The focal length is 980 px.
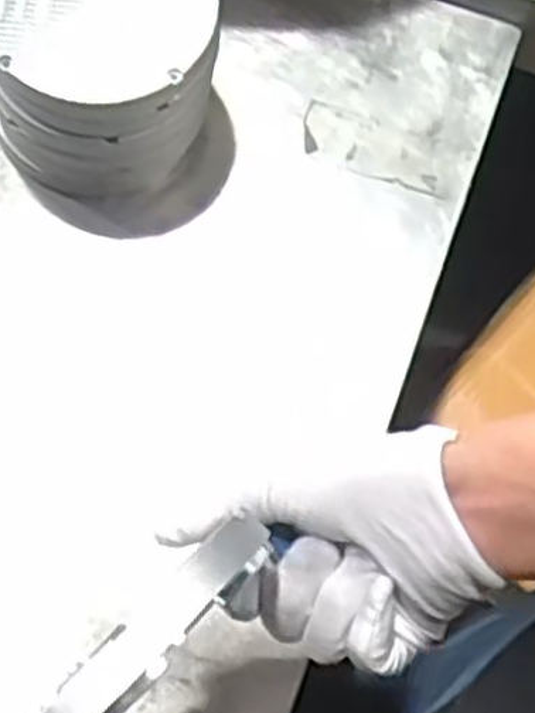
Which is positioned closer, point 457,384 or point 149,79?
point 149,79

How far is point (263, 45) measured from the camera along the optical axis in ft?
2.372

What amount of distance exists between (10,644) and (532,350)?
21.82 inches

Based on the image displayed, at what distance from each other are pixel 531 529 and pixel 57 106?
360 millimetres

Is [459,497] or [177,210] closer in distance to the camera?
[459,497]

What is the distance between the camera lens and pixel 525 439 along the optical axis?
0.372m

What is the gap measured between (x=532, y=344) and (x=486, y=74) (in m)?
0.278

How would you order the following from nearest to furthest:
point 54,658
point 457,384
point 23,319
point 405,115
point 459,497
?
point 459,497 < point 54,658 < point 23,319 < point 405,115 < point 457,384

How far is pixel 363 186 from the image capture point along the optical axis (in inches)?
27.30

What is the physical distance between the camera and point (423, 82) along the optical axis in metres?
0.731

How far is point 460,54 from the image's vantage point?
74.6cm

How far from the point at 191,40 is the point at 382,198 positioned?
18.5cm

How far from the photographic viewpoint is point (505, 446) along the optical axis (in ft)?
1.223

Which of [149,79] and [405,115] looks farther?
[405,115]

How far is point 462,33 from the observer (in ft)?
2.485

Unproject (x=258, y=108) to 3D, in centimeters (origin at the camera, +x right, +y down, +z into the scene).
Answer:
(-0.7, -17.9, 70.7)

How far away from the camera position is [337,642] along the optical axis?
388 mm

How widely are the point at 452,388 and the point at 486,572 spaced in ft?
1.860

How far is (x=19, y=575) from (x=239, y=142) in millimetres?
335

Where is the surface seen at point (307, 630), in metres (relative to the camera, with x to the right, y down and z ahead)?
(0.015, 0.107, 0.387)

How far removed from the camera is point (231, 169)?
699 mm

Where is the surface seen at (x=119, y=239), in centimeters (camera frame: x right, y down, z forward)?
(-10.5, -8.2, 68.7)

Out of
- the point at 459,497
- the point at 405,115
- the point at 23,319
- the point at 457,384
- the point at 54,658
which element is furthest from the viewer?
the point at 457,384
